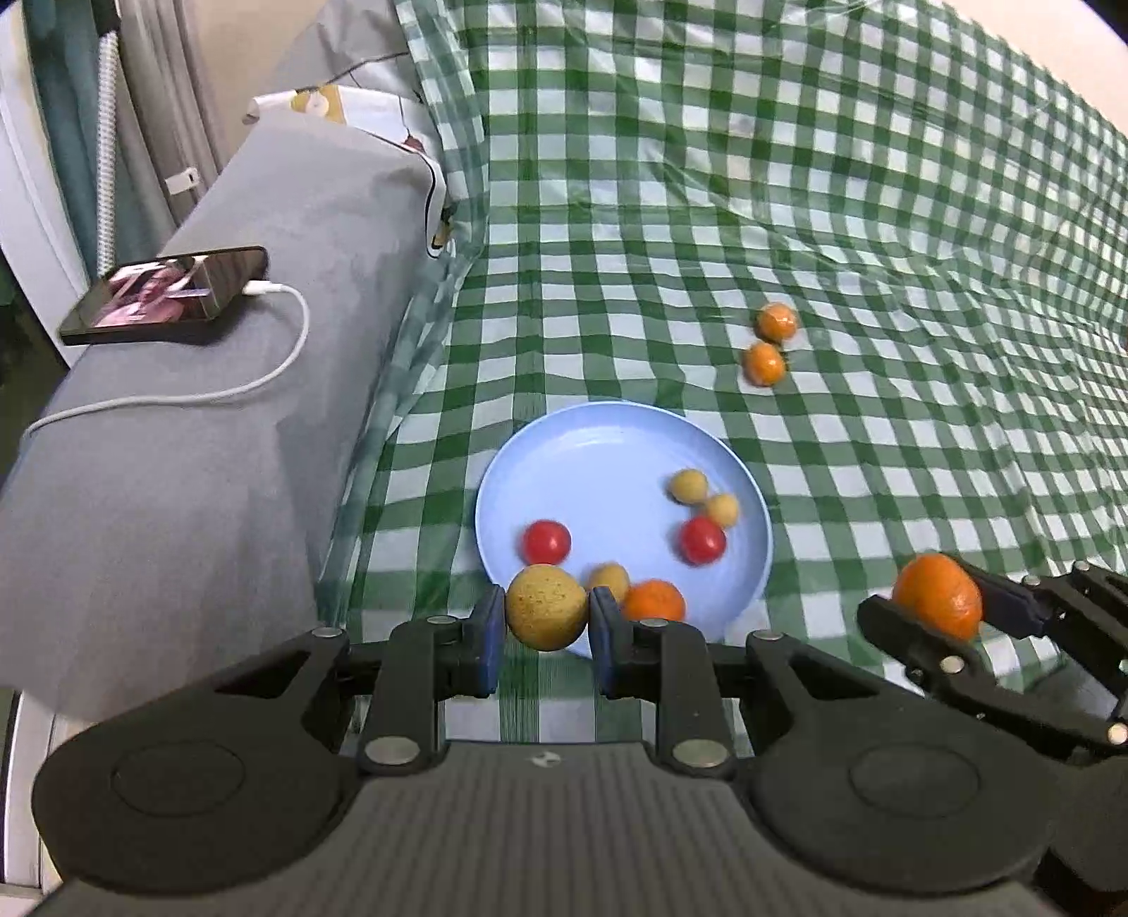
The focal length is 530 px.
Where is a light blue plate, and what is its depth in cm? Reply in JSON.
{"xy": [593, 466], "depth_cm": 37.8}
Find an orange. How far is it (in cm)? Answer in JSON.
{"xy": [934, 587], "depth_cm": 13.8}
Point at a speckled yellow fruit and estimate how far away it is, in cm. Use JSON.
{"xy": [546, 603], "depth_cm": 13.6}
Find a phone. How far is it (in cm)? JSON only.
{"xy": [170, 298], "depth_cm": 23.6}
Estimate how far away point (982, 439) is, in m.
0.42
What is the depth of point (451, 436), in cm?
38.8
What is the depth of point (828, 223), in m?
0.57
